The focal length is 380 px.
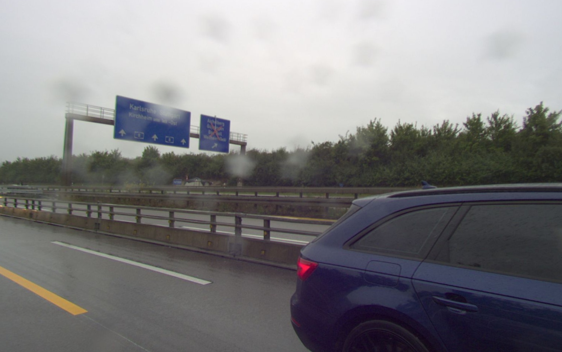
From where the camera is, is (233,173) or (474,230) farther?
(233,173)

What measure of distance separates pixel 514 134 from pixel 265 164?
97.6 ft

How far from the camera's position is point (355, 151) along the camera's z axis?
4509 cm

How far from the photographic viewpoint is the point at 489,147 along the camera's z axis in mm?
35851

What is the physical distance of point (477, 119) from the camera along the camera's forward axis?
35.9 m

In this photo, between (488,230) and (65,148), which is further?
(65,148)

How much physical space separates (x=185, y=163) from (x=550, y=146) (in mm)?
50319

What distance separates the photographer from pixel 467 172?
34.1m

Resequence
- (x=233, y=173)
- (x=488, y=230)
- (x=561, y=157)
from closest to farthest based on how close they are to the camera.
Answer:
1. (x=488, y=230)
2. (x=561, y=157)
3. (x=233, y=173)

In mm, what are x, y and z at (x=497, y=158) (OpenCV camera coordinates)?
(19204, -1525, 33469)

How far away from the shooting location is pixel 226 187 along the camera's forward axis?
2160 inches

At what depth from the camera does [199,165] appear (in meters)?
63.1

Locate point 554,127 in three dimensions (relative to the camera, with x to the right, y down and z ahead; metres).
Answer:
(23.09, -3.99, 31.93)

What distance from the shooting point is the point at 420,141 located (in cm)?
4023

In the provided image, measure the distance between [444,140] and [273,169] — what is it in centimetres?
2106

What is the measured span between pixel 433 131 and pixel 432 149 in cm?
299

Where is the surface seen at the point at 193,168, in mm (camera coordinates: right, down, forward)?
(-15046, -1209, 63715)

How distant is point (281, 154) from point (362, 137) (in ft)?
47.0

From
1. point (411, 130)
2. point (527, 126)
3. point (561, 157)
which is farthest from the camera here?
point (411, 130)

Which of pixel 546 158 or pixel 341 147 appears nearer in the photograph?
pixel 546 158

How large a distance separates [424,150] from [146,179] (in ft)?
164

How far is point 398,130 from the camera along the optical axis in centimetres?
4028

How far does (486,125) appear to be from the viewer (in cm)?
3615
